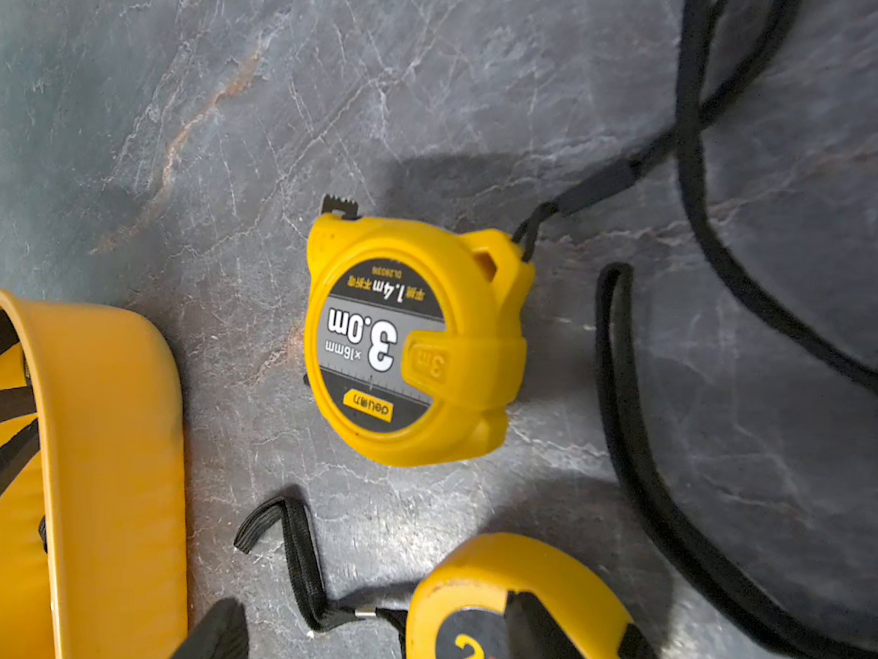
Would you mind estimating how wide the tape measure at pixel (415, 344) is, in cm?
I'd say 6 cm.
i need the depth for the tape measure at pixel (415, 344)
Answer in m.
Around 0.11 m.
